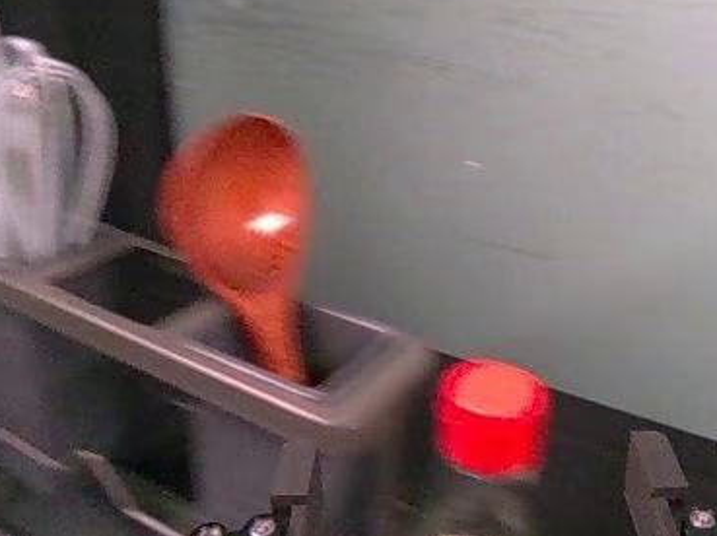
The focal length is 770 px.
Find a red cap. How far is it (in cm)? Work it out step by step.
Pixel: (490, 401)
Opposite edges: (492, 362), (492, 474)
Apparent size = 474 − 362 = 112 px
Real size ≈ 3.4 cm
Depth = focal length × real size ÷ apparent size = 770 × 3.4 ÷ 112 = 23.4 cm
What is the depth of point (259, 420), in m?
0.24
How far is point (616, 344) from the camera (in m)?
0.83
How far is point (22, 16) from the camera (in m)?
0.86
